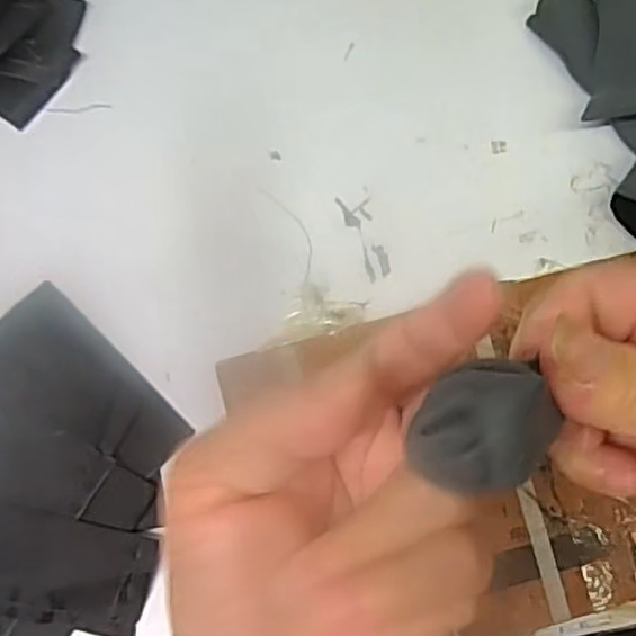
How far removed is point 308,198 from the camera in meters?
0.42

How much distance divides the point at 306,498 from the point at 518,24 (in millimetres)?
351

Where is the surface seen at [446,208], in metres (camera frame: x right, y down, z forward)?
(0.074, -0.061, 0.413)

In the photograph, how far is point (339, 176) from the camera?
1.390 feet

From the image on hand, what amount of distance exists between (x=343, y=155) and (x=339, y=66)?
0.178 ft

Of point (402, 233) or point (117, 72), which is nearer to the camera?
point (402, 233)

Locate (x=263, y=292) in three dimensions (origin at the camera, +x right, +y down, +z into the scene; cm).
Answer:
(-2.6, -1.2, 40.7)

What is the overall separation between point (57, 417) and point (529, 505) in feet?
0.82

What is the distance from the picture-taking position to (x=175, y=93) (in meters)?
0.45

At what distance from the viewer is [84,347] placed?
1.360 feet

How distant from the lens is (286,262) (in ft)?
1.35

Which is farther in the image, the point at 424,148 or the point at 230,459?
the point at 424,148

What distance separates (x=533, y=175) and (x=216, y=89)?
18.5 centimetres

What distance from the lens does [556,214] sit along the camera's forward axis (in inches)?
15.77

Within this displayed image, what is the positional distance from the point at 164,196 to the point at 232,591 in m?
0.30

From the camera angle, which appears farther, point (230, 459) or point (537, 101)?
point (537, 101)

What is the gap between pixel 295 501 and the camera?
0.577 ft

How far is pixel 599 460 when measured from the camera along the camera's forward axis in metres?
0.20

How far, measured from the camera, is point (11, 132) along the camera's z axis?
1.497 feet

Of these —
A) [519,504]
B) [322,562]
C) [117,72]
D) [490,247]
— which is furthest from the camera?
[117,72]

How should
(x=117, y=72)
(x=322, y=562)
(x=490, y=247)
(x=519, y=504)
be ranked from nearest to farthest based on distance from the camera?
(x=322, y=562), (x=519, y=504), (x=490, y=247), (x=117, y=72)

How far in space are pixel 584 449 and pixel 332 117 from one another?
28.6 cm

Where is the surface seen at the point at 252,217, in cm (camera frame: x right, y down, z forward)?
(-3.3, -5.3, 42.2)
